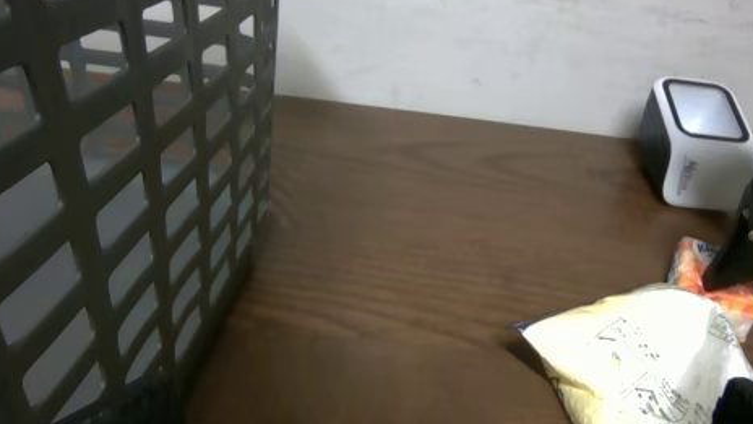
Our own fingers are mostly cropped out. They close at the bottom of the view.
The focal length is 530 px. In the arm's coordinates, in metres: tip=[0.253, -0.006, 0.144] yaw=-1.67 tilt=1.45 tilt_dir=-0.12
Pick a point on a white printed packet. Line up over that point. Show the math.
White printed packet: at (641, 354)
Where the gripper would land: below the picture
Error right in the picture ≈ 0.110 m
Error up in the picture ≈ 0.125 m
Picture right, in the arm's axes = (cos(yaw), sin(yaw)) = (cos(-1.67), sin(-1.67)) = (-0.099, -0.995)
Picture up, in the arm's axes = (-sin(yaw), cos(yaw)) = (0.995, -0.099)
Move = error right · picture right + error up · picture up = 0.110 · (-0.099, -0.995) + 0.125 · (0.995, -0.099) = (0.113, -0.122) m
New position = tip + move = (0.253, -0.006) + (0.113, -0.122) = (0.366, -0.128) m
Length of the move = √(0.113² + (-0.122)²) = 0.166 m
Already lined up (within 0.02 m)? 0.166 ≥ 0.02, so no
